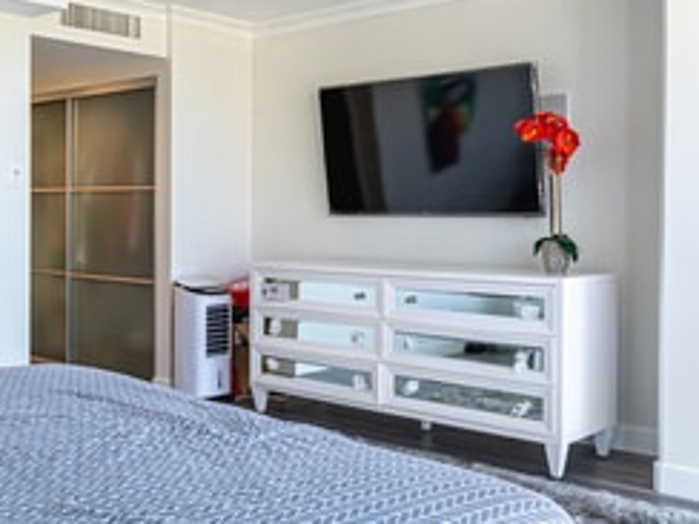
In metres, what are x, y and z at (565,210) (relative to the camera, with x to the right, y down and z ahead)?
(1.07, -0.27, 4.89)

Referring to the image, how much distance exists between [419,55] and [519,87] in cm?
72

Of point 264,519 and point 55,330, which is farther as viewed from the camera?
point 55,330

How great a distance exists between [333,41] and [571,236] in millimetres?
1897

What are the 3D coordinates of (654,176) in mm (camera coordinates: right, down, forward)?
(1415, -418, 4632)

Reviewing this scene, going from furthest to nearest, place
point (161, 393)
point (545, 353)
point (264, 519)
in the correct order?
point (545, 353) > point (161, 393) > point (264, 519)

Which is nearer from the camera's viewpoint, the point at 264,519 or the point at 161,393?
the point at 264,519

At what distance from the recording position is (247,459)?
6.15 ft

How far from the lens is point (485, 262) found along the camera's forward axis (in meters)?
5.07

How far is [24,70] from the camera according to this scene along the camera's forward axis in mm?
4387

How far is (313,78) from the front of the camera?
570 centimetres

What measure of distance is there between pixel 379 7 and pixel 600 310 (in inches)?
86.6

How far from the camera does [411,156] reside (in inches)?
205

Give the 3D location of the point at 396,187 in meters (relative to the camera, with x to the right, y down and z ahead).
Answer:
(0.24, -0.44, 5.29)

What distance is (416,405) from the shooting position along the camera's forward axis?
181 inches

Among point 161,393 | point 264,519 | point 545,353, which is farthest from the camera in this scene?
point 545,353

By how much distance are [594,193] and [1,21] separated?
316 centimetres

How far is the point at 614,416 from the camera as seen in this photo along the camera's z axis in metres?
4.70

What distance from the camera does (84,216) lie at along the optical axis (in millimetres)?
6149

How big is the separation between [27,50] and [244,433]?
10.3ft

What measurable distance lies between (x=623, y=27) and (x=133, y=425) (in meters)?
3.51

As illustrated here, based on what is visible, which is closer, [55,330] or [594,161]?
[594,161]

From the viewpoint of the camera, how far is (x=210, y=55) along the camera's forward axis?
567 cm
